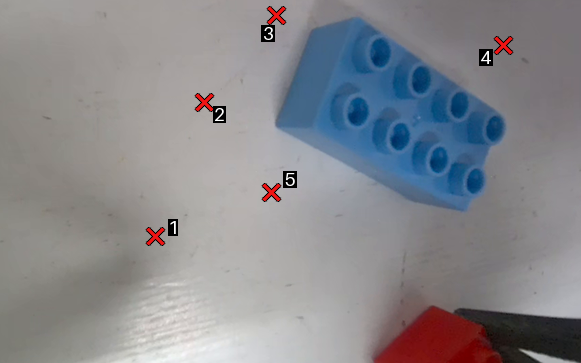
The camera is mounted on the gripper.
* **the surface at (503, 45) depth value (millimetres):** 192
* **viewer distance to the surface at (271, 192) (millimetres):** 146
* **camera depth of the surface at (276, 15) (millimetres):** 139
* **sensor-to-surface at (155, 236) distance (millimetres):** 127
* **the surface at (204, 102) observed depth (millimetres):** 130
